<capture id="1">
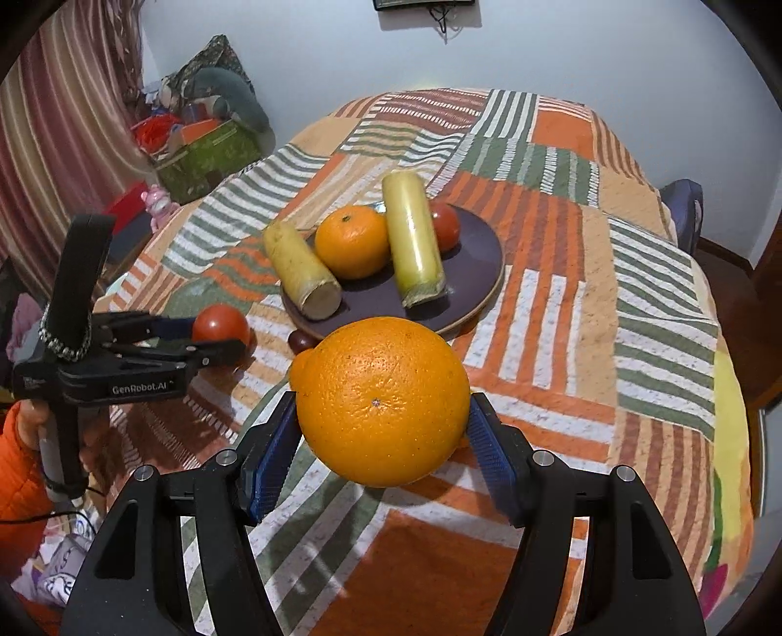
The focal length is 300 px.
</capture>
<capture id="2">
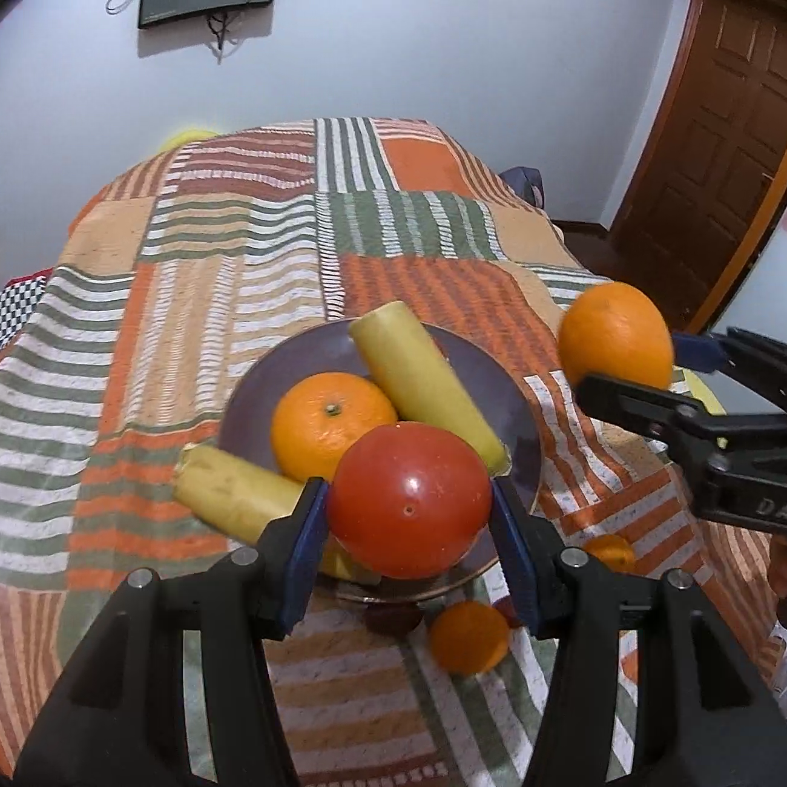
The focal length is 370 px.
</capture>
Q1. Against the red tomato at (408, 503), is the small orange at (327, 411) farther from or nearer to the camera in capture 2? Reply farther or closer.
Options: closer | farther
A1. farther

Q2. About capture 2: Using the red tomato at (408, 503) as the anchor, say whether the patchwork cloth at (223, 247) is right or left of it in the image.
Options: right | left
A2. left

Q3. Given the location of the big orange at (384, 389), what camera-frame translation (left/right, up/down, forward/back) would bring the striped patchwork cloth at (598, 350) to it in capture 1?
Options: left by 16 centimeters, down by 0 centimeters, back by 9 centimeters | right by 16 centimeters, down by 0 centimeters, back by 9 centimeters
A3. left by 16 centimeters, down by 0 centimeters, back by 9 centimeters

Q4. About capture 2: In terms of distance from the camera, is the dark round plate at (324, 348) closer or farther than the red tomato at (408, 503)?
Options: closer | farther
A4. farther

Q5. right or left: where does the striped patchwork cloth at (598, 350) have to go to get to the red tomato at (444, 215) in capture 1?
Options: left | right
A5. left

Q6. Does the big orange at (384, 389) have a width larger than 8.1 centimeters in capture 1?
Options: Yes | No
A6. No

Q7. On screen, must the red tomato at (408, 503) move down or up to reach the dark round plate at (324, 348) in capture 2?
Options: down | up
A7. up

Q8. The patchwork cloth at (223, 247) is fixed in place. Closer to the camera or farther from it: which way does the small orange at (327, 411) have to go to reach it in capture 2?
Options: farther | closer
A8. farther

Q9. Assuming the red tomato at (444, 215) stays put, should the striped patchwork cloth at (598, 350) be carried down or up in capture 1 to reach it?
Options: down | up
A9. up

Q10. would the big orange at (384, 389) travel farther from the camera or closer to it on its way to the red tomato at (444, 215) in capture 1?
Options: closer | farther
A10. farther

